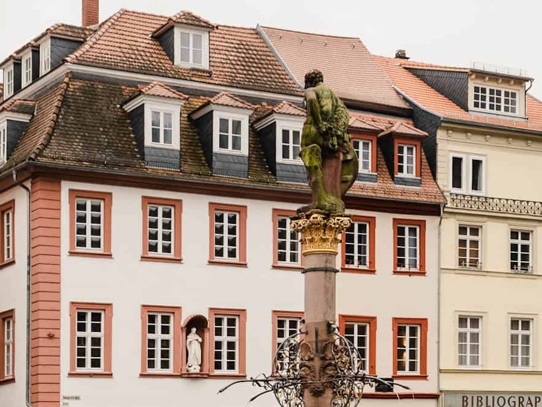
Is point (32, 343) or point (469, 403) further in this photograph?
point (469, 403)

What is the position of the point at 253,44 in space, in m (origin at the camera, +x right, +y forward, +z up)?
(-0.53, 48.12, 4.95)

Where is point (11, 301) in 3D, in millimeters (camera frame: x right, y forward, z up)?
(-7091, 42169, -2670)

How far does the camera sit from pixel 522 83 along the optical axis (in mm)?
50709

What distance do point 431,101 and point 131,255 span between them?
42.4 ft

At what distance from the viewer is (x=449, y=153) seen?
48.3m

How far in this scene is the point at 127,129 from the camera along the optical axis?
1674 inches

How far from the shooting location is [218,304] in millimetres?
42934

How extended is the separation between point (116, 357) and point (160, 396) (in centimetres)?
167

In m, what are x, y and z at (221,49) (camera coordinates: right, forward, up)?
(-1.51, 46.62, 4.65)

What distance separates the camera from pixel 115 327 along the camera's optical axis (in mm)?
41052

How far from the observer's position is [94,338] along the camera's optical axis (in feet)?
134

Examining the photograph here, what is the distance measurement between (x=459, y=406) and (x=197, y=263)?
33.7 feet

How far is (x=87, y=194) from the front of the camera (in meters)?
41.1

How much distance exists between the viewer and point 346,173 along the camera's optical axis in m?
21.2

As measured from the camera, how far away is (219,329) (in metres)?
43.0

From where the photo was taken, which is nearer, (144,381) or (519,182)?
(144,381)

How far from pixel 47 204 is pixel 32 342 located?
3.63m

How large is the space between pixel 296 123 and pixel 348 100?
12.6 ft

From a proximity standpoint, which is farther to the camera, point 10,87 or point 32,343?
point 10,87

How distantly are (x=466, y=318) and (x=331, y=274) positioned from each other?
2801 centimetres
